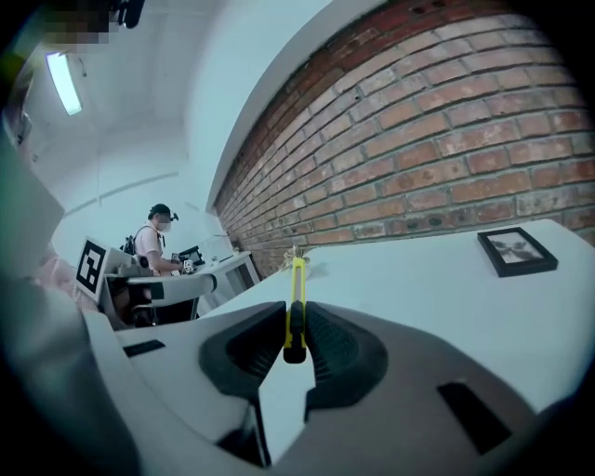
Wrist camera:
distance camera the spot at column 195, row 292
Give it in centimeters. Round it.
About 14 cm.
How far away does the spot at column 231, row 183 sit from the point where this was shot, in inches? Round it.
Estimated at 42 in.
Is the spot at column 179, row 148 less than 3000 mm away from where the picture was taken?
Yes.
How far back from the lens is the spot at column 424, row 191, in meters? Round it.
Approximately 0.28 m.
